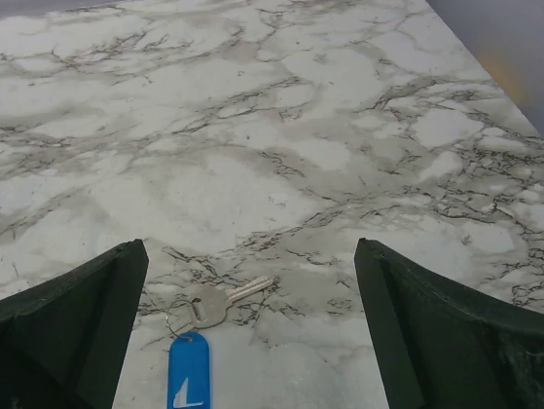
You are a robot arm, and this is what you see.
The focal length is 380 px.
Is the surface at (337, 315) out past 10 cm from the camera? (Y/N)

Y

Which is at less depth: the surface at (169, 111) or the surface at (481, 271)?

The surface at (481, 271) is the nearer one.

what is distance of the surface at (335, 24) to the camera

Approximately 40.1 cm.

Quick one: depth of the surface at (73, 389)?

Around 9.5 cm.

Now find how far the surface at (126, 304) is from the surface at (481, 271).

They're about 20.8 cm apart.

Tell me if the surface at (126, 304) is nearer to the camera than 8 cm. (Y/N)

N

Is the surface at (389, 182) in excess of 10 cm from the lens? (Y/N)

Y

